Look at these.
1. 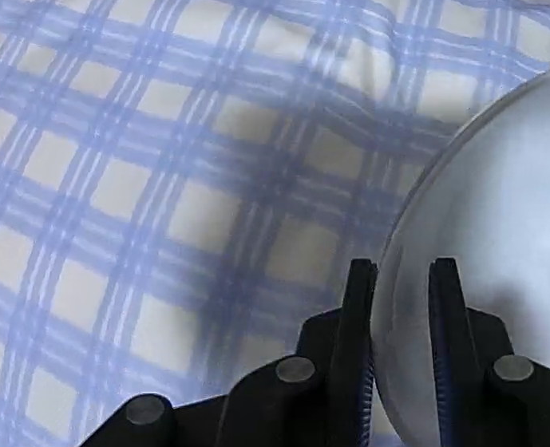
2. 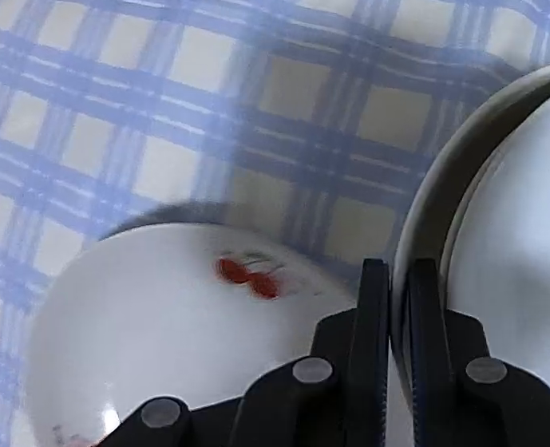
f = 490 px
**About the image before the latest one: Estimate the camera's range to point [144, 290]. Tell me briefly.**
Measured from the camera, point [144, 290] is 22.7 centimetres away.

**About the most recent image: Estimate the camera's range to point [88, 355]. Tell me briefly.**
Point [88, 355] is at a depth of 22.9 centimetres.

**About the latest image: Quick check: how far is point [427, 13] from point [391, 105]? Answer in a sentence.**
The segment joining point [427, 13] and point [391, 105] has a length of 5.6 centimetres.

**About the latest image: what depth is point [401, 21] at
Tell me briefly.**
Measured from the camera, point [401, 21] is 22.9 centimetres away.

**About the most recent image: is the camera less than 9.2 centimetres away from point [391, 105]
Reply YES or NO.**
NO

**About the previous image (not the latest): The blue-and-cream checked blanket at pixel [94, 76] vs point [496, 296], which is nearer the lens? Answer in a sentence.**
Of the two, the blue-and-cream checked blanket at pixel [94, 76] and point [496, 296], the one nearest the camera is point [496, 296].

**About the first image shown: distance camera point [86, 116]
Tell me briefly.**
The camera sees point [86, 116] at a depth of 25.8 centimetres.

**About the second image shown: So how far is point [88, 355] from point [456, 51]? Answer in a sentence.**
Point [456, 51] lies at a distance from point [88, 355] of about 23.9 centimetres.

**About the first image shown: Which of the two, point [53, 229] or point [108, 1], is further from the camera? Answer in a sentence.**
Depth comparison of point [53, 229] and point [108, 1]: the farther is point [108, 1].

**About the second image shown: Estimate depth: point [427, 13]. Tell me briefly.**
The z-distance from the camera to point [427, 13] is 22.7 centimetres.

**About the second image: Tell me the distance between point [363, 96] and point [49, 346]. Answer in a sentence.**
A straight line from point [363, 96] to point [49, 346] would be 19.7 centimetres long.

